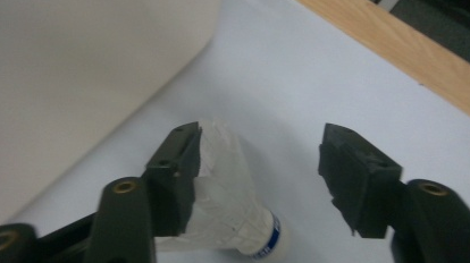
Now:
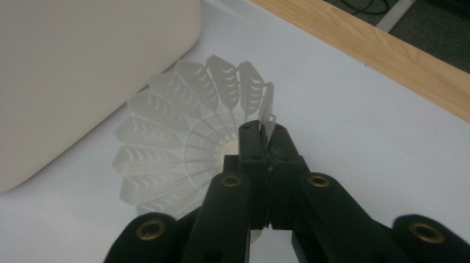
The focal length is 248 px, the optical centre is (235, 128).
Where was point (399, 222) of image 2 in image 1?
on the gripper
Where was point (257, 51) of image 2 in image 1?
[288, 58]
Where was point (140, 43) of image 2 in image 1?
[133, 53]
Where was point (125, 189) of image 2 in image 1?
out of view
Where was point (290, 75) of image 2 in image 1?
[332, 95]
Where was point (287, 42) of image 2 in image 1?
[325, 47]
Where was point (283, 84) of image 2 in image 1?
[325, 108]
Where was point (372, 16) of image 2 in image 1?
hidden
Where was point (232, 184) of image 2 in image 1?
on the gripper
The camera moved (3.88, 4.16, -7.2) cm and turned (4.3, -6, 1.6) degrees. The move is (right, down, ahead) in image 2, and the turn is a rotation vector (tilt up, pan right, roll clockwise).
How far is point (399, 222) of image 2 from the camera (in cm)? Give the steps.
In image 1: it moves with the camera, so can't triangulate
Depth by eye ~ 5.9 cm
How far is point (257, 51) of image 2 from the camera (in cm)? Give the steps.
In image 1: (288, 58)
Lens distortion: small
Without the rotation = (288, 58) rotated by (-4.3, 6, -1.6) degrees = (313, 74)
Shift in x = 313 - 257 = 56 px
Pixels from centre = 313 - 235 = 78 px
Depth = (focal length * move right - pixels from centre * move ahead) / shift = (248 * 3.88 - 78 * (-7.2)) / 56 = (962.24 - (-561.6)) / 56 = 1523.84 / 56 = 27.2 cm
